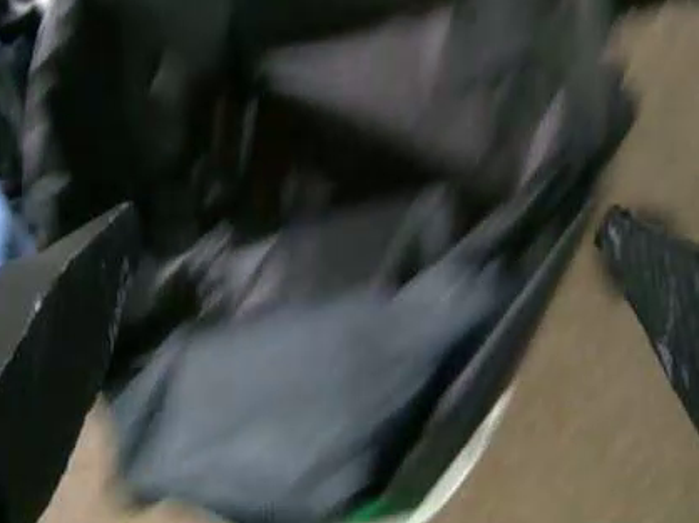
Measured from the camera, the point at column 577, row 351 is 49 cm away.
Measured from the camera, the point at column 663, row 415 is 45 cm away.
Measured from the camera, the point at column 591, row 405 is 47 cm away.
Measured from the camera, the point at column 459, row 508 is 49 cm away.
